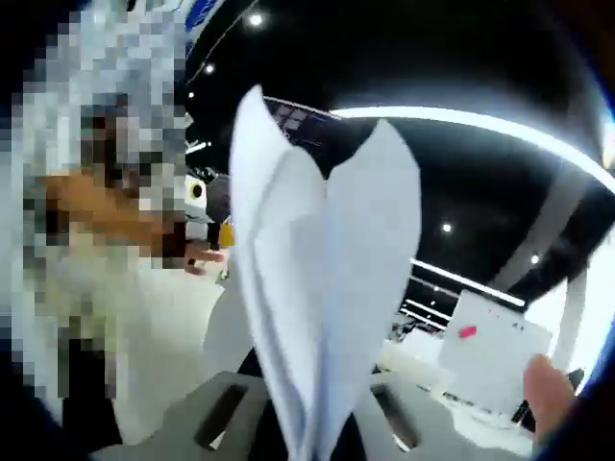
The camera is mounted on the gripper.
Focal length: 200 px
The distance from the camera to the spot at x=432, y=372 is 54 centimeters.
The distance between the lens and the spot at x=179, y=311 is 30 centimeters.
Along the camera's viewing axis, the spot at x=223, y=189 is 87 centimeters out.
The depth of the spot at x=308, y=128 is 82 centimeters.
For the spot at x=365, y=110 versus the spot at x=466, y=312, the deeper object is the spot at x=365, y=110.
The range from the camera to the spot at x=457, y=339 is 78 centimeters.
